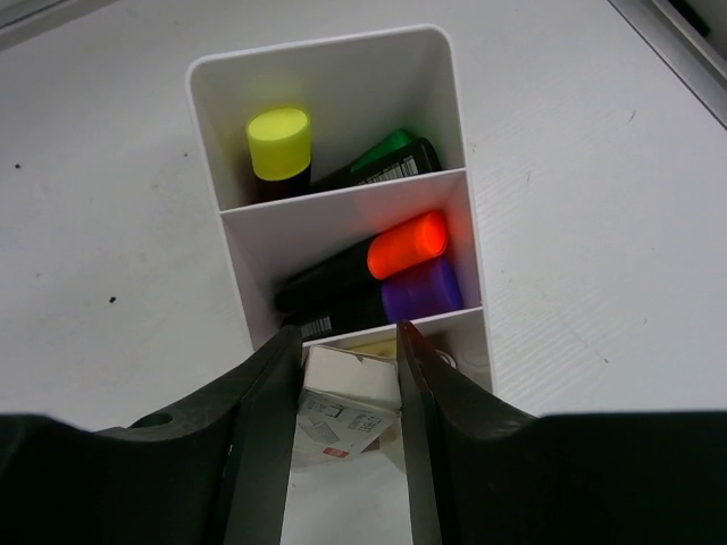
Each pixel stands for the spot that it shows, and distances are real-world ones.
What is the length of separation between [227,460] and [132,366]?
0.723 ft

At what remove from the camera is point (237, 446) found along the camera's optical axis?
0.240 feet

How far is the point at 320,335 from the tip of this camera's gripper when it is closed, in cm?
8.4

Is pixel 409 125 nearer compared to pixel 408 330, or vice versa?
pixel 408 330

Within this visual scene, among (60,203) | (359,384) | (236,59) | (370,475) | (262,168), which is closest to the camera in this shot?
(359,384)

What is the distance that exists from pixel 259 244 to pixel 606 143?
25.0cm

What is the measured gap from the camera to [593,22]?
0.33 metres

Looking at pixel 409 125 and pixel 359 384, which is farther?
pixel 409 125

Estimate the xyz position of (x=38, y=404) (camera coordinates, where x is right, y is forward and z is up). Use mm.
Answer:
(-184, 249, -72)

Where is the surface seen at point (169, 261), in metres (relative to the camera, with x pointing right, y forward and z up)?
(-0.119, 0.272, 0.009)

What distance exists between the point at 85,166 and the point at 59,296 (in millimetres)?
86

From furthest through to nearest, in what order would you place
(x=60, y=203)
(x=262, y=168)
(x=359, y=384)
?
(x=60, y=203) → (x=262, y=168) → (x=359, y=384)

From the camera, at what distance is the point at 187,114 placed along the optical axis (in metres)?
0.30

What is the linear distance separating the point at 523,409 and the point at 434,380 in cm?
19.0

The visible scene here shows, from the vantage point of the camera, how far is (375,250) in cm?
20.4

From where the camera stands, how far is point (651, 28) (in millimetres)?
338

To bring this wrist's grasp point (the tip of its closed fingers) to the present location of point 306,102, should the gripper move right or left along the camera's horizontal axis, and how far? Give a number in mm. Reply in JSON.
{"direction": "left", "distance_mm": 19}

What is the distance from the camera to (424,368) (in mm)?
102

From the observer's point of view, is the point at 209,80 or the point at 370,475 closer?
the point at 209,80

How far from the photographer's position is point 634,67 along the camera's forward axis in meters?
0.32

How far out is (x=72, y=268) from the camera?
269 mm

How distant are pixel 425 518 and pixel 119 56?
13.77 inches

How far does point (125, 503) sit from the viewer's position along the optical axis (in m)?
0.05

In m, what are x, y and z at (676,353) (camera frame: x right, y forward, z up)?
(0.189, 0.270, -0.047)

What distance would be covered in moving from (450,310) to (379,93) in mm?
96

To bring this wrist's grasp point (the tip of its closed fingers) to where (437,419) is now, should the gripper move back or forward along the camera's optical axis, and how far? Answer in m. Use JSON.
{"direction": "back", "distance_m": 0.076}

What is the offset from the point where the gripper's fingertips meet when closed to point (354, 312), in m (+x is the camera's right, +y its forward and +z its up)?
(0.000, 0.069, 0.001)
